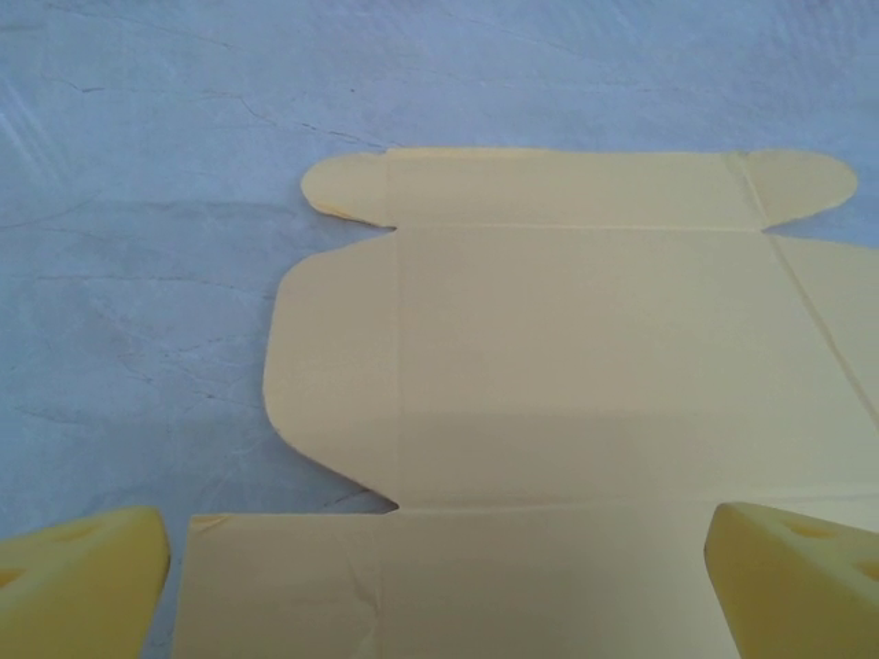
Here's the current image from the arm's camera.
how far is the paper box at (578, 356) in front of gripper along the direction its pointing 8.0 cm
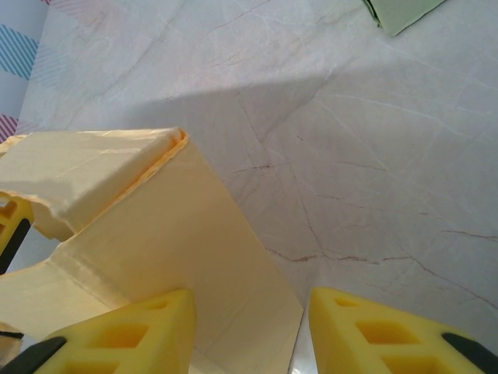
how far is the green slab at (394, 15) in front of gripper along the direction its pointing 7.8 cm
